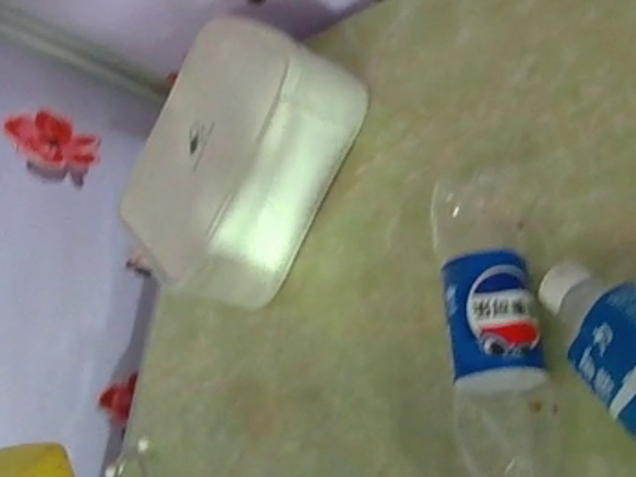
the point at 107,58 depth (from camera): 0.957 metres.
measured depth of the point at 115,72: 0.968 metres.
the point at 23,168 vs the point at 611,164 farther: The point at 23,168.
the point at 524,46 distance to camera: 0.538 metres.
farther from viewpoint the point at 443,218 vs the point at 54,258: The point at 54,258.
